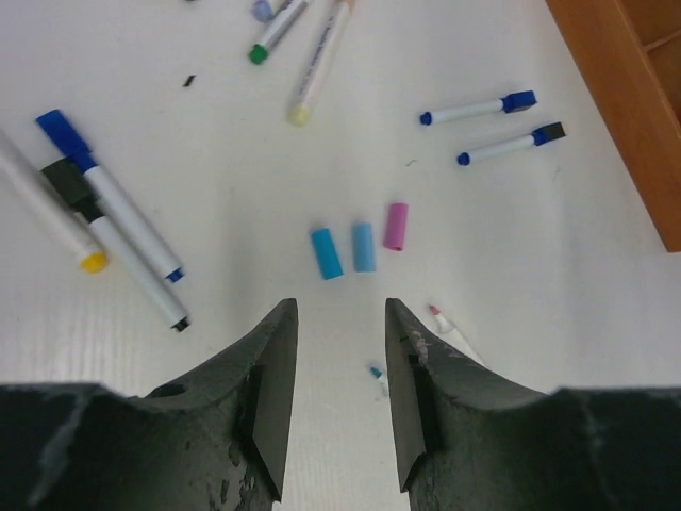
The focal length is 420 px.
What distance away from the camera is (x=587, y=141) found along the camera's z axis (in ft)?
1.17

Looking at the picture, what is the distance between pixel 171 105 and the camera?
0.24 m

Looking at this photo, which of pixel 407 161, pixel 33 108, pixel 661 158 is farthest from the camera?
pixel 661 158

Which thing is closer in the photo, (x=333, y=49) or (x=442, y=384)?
(x=442, y=384)

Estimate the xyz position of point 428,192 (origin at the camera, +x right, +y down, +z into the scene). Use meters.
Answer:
(0.057, -0.044, 0.290)

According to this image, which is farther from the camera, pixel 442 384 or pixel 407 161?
pixel 407 161

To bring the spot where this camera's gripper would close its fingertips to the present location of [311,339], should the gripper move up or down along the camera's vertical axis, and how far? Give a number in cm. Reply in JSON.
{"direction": "down", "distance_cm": 3.1}

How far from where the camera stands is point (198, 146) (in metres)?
0.24

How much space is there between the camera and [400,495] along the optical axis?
25.4 centimetres

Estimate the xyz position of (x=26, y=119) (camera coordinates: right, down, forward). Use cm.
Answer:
(-16.3, -6.9, 20.9)

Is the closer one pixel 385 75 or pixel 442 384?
pixel 442 384

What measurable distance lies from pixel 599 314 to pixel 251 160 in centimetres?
29.6

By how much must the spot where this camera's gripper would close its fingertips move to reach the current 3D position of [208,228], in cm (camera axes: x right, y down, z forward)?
(-7.6, -3.4, 8.5)

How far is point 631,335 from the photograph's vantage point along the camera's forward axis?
0.34 m

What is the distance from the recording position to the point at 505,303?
0.30m

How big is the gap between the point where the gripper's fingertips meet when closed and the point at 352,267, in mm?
114

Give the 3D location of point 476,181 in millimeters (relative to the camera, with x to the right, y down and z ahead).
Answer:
(96, -54, 307)

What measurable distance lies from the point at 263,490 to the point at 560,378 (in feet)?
0.96

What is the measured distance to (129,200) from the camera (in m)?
0.22

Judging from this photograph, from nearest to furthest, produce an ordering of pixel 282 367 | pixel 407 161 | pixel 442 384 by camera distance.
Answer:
pixel 442 384 → pixel 282 367 → pixel 407 161

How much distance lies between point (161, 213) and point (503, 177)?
0.796 feet

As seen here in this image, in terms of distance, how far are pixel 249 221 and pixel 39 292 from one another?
0.11m

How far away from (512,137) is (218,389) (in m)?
0.31

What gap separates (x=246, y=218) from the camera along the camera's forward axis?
0.796 ft

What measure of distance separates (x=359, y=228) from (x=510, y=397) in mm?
200

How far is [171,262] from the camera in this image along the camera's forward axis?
218mm

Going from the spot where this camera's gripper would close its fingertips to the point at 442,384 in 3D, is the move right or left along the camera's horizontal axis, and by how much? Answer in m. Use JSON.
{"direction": "right", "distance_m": 0.020}
